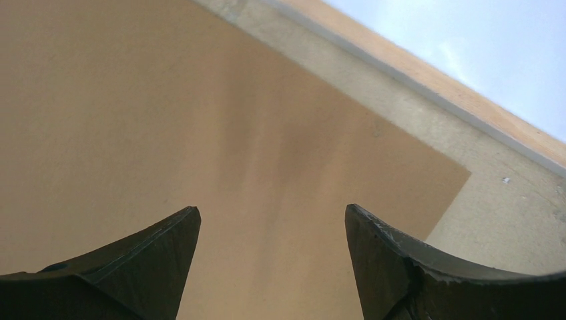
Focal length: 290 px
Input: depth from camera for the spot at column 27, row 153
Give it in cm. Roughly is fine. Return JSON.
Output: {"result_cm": 24}
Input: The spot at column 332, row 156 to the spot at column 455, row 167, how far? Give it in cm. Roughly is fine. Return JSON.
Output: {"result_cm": 10}
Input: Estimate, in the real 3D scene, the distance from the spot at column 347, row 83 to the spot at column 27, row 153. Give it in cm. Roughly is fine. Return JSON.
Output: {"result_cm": 27}
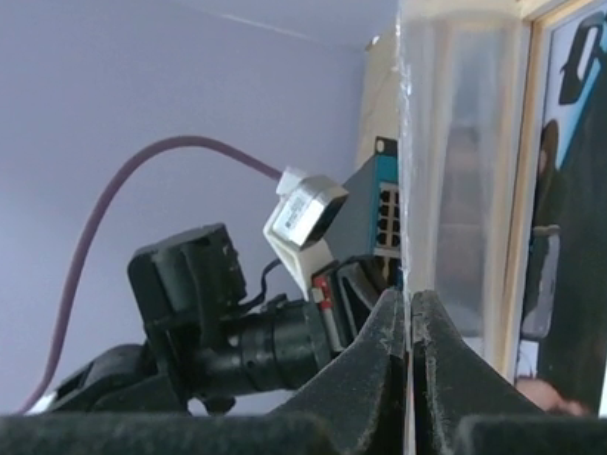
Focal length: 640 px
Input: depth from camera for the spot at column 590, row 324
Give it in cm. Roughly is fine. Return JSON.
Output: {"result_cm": 31}
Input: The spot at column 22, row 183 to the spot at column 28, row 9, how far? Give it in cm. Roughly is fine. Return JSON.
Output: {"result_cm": 23}
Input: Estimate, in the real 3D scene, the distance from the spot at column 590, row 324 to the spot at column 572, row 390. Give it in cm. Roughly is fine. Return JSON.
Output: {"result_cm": 4}
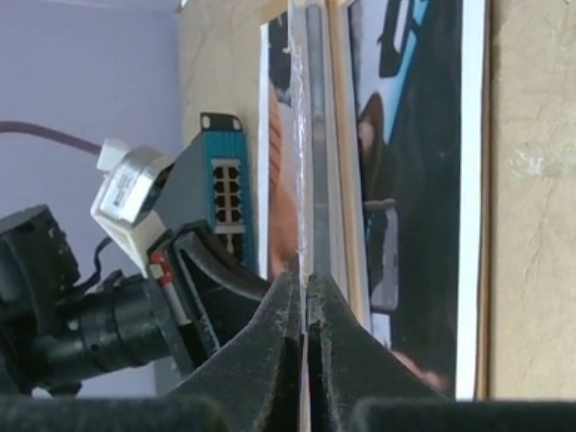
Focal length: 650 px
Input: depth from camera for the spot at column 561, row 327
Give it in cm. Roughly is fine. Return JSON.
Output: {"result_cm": 27}
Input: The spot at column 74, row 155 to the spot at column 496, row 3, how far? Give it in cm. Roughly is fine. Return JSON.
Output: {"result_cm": 68}
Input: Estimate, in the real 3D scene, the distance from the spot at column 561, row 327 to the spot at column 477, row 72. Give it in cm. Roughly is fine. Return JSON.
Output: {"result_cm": 13}
